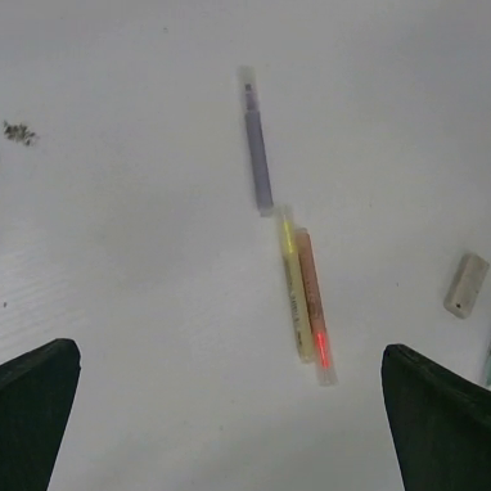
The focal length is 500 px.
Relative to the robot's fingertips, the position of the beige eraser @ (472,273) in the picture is higher.
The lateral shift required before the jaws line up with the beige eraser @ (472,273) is 0.20 m right.
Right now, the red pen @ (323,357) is 0.23 m from the gripper tips.
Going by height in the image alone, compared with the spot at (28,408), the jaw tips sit higher.
